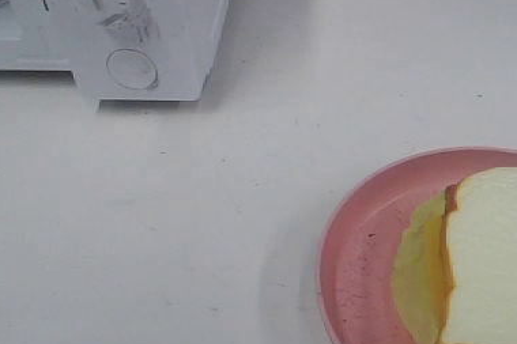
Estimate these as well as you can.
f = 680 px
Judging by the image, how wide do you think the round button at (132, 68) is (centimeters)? around 3.5cm
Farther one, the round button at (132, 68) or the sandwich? the round button
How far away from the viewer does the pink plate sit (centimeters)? around 40.1cm
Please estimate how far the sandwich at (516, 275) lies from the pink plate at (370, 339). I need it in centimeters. around 9.2cm
